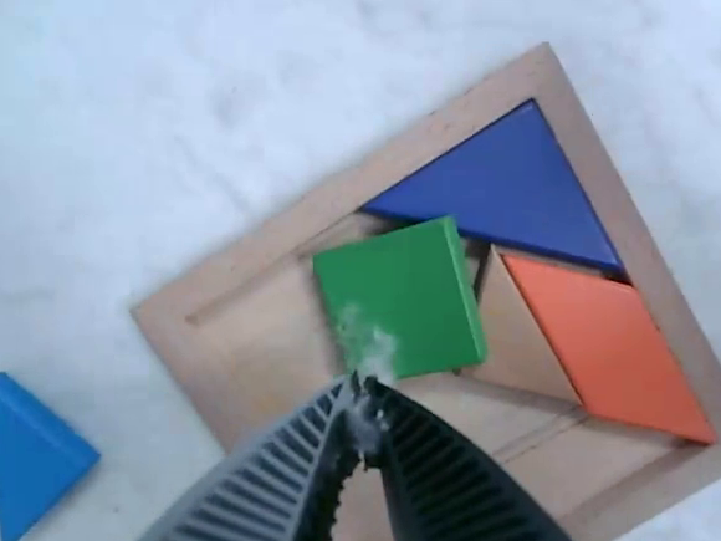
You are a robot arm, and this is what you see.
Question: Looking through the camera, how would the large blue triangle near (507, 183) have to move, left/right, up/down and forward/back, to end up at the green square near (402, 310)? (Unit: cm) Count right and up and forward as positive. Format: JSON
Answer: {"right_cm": -2.6, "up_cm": -3.1, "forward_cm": 0.1}

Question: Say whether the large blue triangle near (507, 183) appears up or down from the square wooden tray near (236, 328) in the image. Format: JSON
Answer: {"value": "up"}

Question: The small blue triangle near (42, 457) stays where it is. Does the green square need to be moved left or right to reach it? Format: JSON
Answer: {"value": "left"}

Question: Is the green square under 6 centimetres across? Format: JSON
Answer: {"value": true}

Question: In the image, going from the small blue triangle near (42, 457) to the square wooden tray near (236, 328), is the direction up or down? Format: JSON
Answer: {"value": "up"}

